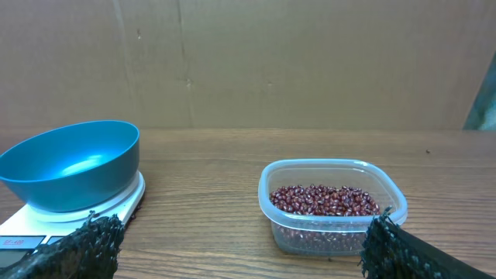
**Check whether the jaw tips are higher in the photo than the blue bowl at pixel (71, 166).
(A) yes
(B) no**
(B) no

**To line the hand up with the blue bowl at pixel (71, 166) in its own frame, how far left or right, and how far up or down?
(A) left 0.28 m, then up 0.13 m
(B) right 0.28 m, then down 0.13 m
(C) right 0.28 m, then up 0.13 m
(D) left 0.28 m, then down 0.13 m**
(D) left 0.28 m, then down 0.13 m

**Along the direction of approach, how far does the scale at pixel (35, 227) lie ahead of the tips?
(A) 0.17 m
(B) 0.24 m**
(A) 0.17 m

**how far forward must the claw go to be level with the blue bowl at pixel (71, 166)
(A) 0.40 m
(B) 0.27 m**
(B) 0.27 m

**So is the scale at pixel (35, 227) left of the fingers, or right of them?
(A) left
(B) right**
(A) left

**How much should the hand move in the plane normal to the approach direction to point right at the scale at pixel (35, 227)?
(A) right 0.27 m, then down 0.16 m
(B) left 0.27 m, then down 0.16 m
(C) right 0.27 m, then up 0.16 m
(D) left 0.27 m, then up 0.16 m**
(B) left 0.27 m, then down 0.16 m

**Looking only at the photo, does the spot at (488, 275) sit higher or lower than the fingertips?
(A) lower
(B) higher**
(A) lower

